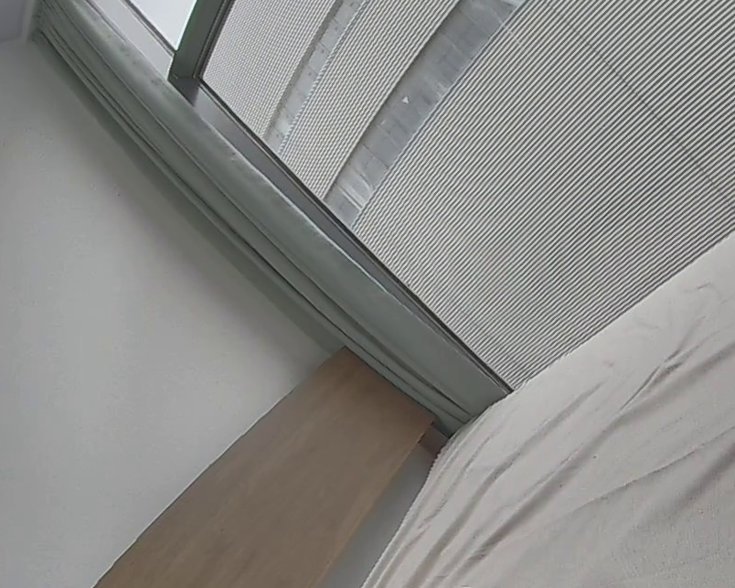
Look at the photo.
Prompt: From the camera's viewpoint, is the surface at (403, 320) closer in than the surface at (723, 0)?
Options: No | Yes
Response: No

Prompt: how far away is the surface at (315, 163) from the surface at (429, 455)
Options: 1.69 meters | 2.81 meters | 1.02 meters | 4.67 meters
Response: 1.02 meters

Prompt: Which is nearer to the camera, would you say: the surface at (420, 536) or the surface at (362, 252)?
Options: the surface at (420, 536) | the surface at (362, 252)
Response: the surface at (420, 536)

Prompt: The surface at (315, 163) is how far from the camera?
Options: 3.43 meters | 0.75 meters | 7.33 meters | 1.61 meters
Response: 1.61 meters

